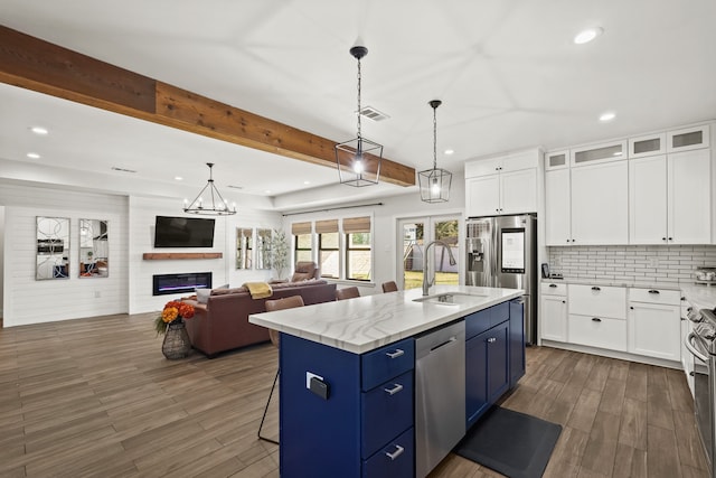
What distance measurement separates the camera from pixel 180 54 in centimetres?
247

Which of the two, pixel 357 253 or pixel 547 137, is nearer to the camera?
pixel 547 137

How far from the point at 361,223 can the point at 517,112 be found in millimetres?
4807

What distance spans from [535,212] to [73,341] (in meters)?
6.79

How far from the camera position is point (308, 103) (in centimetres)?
329

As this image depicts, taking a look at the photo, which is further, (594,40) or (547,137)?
(547,137)

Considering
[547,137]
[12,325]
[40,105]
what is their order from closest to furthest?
1. [40,105]
2. [547,137]
3. [12,325]

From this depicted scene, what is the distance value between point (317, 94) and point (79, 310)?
668cm

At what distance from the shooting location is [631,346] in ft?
12.8

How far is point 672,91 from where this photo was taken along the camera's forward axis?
2959 mm

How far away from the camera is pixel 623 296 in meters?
3.97

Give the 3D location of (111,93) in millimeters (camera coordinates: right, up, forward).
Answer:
(-1895, 1117, 2600)

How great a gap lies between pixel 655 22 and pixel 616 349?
3517 millimetres

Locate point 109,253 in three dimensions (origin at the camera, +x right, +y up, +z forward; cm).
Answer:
(-507, -30, 689)

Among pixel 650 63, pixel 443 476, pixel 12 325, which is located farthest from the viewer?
pixel 12 325

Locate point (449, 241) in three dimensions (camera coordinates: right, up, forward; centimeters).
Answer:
(174, -4, 645)

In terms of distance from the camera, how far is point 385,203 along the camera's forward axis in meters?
7.44

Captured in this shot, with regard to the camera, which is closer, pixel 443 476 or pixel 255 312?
pixel 443 476

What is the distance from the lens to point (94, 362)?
404 cm

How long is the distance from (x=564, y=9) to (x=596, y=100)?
5.16 feet

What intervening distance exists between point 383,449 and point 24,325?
742cm

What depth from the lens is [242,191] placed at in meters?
8.37

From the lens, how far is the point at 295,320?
6.37ft
